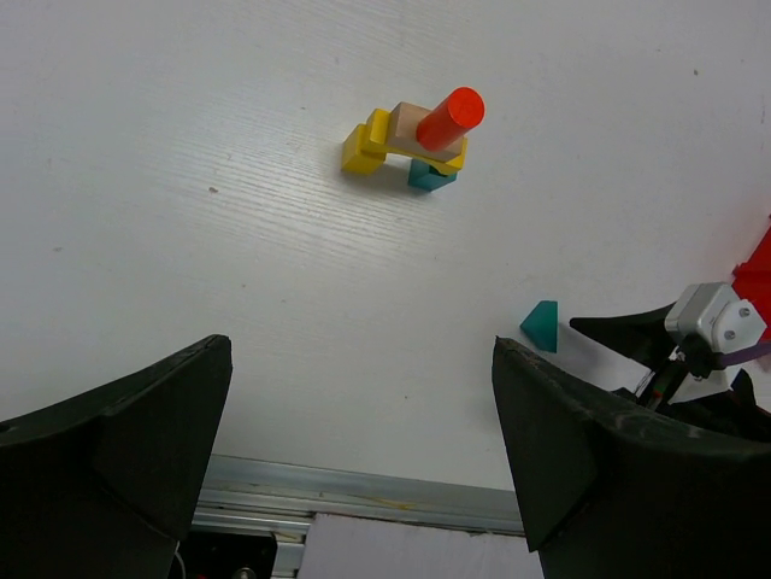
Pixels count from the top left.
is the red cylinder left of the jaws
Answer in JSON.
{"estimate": false}

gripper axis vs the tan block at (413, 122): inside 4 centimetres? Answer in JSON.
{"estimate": false}

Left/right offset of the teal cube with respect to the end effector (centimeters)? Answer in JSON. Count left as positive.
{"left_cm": -4.8}

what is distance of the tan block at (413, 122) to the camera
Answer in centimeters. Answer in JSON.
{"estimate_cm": 31.9}

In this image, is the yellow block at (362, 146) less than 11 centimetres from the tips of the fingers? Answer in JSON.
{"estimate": false}

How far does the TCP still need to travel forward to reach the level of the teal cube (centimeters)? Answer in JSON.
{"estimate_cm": 23.6}

